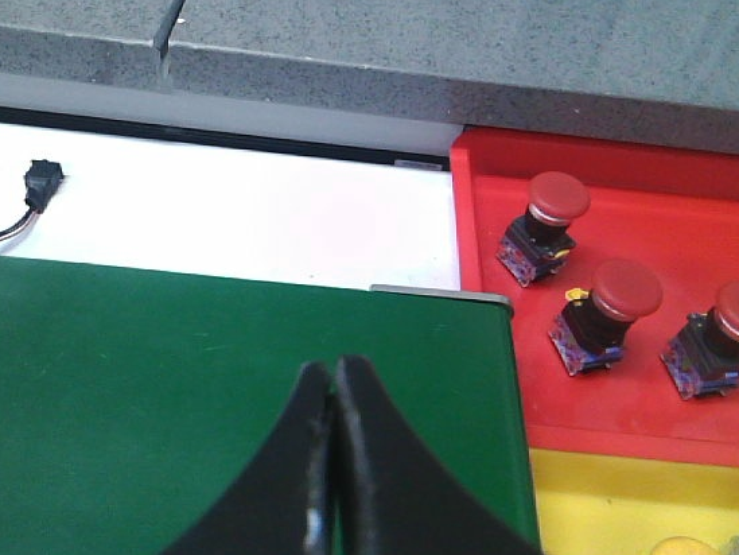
Q: From the wrist camera, does the small black connector @ 43,178 show up left or right of the gripper?
A: Left.
Q: Work out how much the end effector should move sideways and vertically to point at the yellow tray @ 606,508. Give it in metres. Roughly is fine.
A: Right: 0.15m / down: 0.19m.
Q: Left or right of the gripper: the red button @ 626,290?
A: Right.
